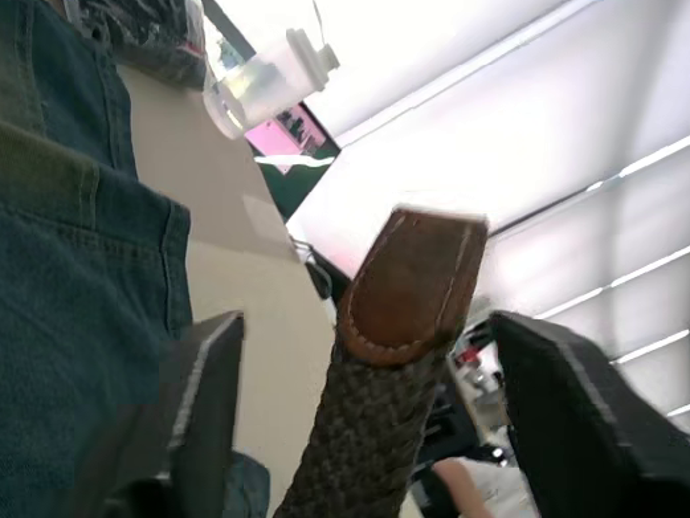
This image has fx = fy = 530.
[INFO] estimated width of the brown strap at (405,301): 2.1 cm
